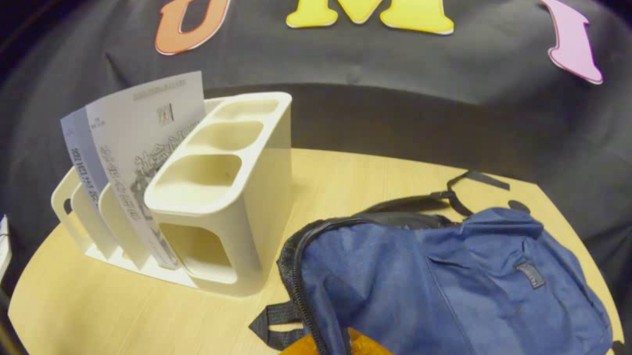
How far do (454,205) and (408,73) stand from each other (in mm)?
326

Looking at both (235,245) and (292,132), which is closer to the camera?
(235,245)

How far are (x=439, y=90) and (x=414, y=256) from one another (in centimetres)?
42.4

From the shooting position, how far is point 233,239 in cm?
21.3

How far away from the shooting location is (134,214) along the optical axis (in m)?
0.25

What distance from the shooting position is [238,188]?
0.685ft

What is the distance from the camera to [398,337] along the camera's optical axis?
175mm

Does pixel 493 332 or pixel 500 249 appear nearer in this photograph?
pixel 493 332

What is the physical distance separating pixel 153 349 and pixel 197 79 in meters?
0.39

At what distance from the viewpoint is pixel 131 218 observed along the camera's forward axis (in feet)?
0.82

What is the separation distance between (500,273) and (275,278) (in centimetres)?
27.8

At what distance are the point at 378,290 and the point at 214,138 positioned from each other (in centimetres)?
29.1

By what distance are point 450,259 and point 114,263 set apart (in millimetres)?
495

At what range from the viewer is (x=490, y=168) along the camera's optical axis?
0.55 m

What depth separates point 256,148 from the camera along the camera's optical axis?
10.04 inches

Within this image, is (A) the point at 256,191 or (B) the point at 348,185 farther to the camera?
(B) the point at 348,185

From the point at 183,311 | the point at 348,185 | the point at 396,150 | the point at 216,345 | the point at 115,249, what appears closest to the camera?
the point at 216,345

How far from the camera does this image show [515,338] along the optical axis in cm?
14.8

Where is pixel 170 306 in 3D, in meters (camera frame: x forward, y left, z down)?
(0.244, 0.187, 0.165)

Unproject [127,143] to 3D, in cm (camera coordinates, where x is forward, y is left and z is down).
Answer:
(21.6, 19.4, -5.7)

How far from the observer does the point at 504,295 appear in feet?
0.66

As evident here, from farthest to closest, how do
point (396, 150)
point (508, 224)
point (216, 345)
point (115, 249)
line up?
1. point (396, 150)
2. point (115, 249)
3. point (508, 224)
4. point (216, 345)

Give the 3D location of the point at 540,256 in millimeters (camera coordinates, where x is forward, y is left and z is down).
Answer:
(244, -315, 97)
